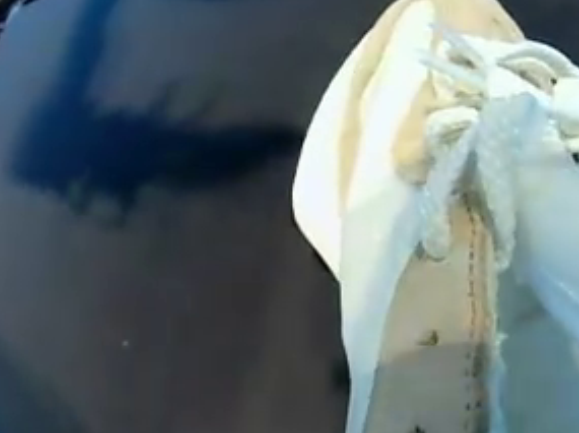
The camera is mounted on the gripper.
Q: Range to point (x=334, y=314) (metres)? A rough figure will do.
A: I'd say 0.26 metres.
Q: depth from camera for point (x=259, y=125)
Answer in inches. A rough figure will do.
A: It's roughly 13 inches from the lens.
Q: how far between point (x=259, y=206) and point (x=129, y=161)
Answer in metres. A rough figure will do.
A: Close to 0.16 metres.
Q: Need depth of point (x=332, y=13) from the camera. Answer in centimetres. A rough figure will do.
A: 32 centimetres.
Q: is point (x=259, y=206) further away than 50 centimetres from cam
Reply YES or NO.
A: NO
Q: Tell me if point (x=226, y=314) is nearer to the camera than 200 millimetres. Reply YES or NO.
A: NO
